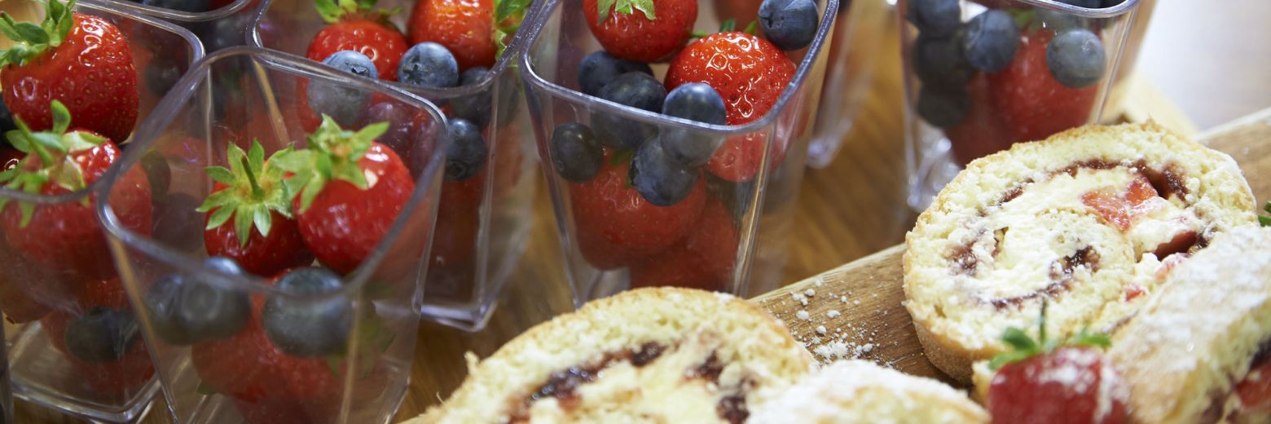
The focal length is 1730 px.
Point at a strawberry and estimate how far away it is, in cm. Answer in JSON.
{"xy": [346, 192], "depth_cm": 37.0}
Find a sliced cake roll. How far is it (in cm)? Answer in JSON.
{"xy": [1062, 236], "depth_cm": 42.0}
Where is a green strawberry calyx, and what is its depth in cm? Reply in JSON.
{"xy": [1042, 342], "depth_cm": 36.6}
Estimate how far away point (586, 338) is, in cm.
39.6
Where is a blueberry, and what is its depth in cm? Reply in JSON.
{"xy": [308, 313], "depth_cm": 35.8}
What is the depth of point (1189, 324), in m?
0.379
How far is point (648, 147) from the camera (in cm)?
39.2
